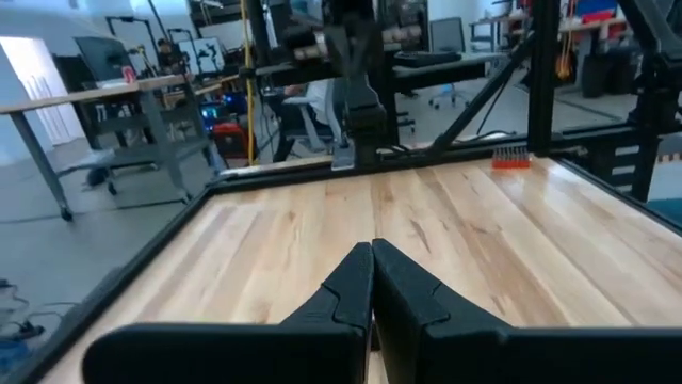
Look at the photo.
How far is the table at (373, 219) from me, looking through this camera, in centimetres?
Its depth is about 58.1 centimetres.
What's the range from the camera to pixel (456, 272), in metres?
I'd say 0.432 metres.
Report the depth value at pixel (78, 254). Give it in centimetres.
Depth: 223.4 centimetres.
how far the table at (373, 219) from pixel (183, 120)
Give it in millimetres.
Looks like 3115 millimetres.
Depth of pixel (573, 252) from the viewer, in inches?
Maybe 16.9 inches.
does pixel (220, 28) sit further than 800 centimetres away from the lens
No.
